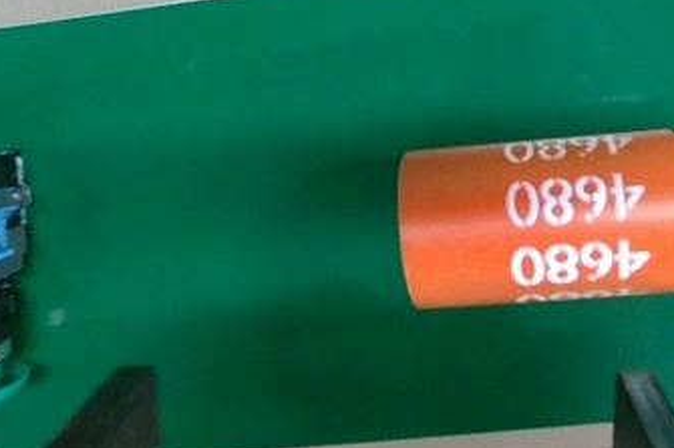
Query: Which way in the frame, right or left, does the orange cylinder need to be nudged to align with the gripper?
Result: left
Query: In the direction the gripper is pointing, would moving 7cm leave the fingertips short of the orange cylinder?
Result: nope
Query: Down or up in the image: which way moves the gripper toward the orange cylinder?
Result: up
